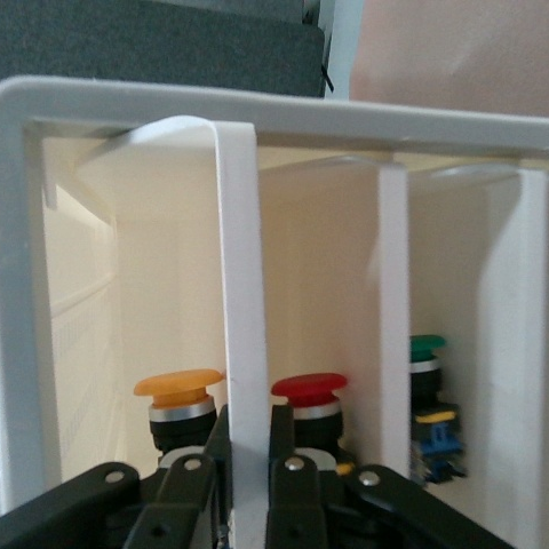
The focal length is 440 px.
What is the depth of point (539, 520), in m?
0.200
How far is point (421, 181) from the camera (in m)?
0.211
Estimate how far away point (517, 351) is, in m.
0.199
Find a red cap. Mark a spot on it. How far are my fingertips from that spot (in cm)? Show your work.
Where the fingertips would meet: at (256, 446), depth ≈ 16.4 cm
Red cap: at (309, 389), depth ≈ 21.5 cm
Ahead = object depth - fingertip depth = 21.5 - 16.4 = 5.1 cm
Right of the fingertips ≈ 2.3 cm
Down from the fingertips ≈ -0.9 cm
Total distance = sqrt(ahead^2 + right^2 + down^2) = sqrt(5.1^2 + 2.3^2 + (-0.9)^2) = 5.7 cm
